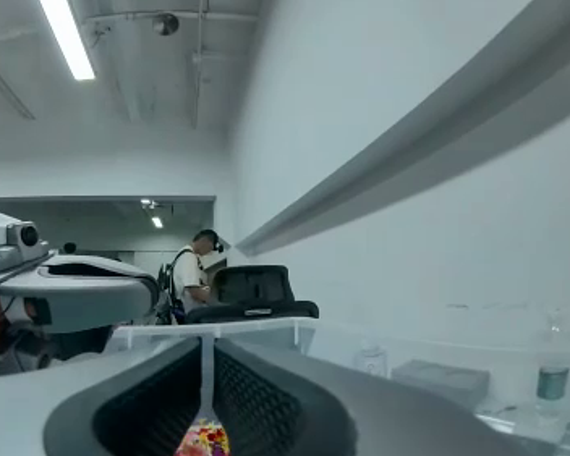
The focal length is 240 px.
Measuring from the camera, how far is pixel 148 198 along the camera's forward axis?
266.7 centimetres

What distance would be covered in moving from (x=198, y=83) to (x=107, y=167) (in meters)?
1.560

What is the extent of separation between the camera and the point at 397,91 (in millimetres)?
653

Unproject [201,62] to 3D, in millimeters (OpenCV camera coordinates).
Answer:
(-700, -1598, 1963)

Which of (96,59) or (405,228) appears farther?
(96,59)

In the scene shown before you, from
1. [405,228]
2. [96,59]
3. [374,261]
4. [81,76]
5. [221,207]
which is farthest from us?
[221,207]

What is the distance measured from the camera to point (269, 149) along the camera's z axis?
1665 millimetres

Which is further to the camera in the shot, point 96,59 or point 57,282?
point 96,59

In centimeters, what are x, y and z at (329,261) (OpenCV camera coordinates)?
(23.4, 17.1, 131.7)

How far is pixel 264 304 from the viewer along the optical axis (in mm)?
882

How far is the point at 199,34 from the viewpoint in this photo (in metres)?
1.570

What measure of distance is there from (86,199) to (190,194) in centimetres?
137.6

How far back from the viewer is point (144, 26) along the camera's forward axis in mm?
1536

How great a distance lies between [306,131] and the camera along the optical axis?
1177 millimetres

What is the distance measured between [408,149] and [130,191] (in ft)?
9.349

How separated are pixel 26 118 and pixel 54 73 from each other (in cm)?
113.3

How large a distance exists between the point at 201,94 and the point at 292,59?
1.635 metres

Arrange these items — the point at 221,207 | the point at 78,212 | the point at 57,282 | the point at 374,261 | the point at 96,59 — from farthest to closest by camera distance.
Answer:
the point at 78,212, the point at 221,207, the point at 96,59, the point at 374,261, the point at 57,282

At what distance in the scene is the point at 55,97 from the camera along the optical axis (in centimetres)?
198.0

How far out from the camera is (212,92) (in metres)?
2.441

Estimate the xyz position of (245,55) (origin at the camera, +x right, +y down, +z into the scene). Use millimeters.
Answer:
(-279, -1613, 2001)

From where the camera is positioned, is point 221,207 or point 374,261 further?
point 221,207

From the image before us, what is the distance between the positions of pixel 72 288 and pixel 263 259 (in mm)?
2286
